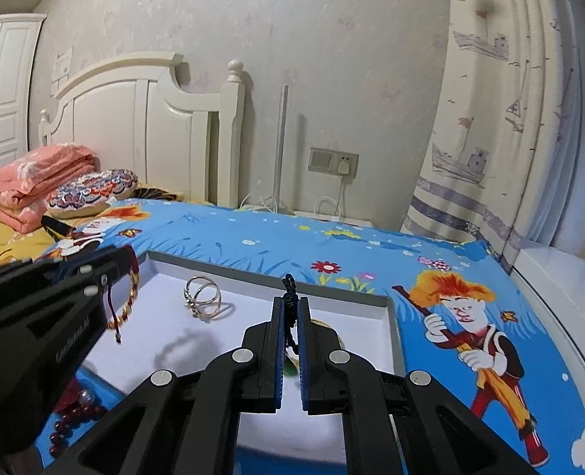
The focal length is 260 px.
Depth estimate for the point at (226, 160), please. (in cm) 91.0 centimetres
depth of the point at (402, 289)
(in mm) 319 millimetres
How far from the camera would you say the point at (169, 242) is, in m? 0.374 metres
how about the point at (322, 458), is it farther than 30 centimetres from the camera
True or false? False
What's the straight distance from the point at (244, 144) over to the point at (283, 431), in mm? 947 millimetres
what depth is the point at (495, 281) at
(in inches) 13.5 inches
